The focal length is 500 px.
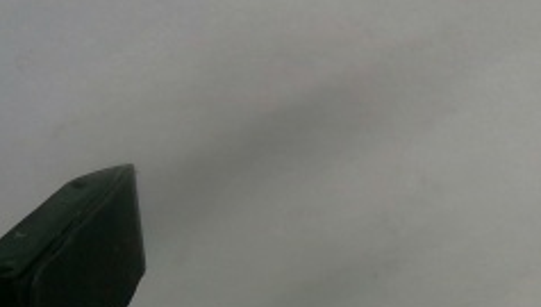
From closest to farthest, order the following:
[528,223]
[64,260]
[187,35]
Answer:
[64,260]
[187,35]
[528,223]

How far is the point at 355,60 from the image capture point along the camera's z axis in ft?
0.490

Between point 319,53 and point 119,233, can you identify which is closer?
point 119,233

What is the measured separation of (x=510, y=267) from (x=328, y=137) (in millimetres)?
82

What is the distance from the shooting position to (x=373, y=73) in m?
0.151

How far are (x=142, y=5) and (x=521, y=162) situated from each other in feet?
0.426

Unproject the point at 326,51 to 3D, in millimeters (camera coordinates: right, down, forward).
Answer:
(17, -31, 148)

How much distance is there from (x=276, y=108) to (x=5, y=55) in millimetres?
79

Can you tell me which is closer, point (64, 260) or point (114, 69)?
point (64, 260)

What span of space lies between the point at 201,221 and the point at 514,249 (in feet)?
0.357

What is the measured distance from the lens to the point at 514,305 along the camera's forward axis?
17.4cm

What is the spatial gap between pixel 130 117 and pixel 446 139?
0.099 metres

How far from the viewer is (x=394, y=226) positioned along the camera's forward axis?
0.164 metres

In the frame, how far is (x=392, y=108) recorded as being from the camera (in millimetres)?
154

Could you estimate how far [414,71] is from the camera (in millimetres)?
151

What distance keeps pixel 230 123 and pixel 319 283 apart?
0.205ft

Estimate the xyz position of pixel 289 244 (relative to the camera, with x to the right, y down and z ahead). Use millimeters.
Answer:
(7, 30, 163)

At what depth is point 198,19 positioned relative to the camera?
0.144 m

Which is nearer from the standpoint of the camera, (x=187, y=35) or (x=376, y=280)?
(x=187, y=35)

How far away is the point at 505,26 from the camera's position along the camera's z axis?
0.489 ft

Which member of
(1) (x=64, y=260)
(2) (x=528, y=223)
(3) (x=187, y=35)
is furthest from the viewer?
(2) (x=528, y=223)

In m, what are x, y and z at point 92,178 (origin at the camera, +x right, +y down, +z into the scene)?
(-0.032, 0.005, 0.091)

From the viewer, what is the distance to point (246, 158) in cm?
15.5
